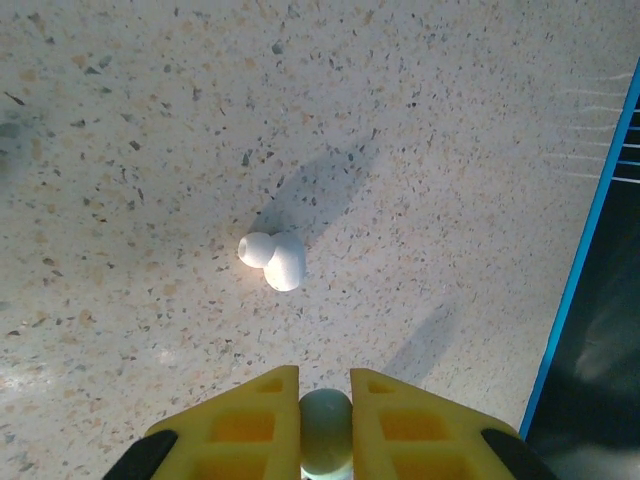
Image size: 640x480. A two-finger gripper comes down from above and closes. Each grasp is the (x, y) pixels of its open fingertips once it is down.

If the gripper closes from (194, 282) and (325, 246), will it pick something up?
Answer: Yes

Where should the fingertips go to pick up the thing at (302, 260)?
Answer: [[239, 306], [298, 201]]

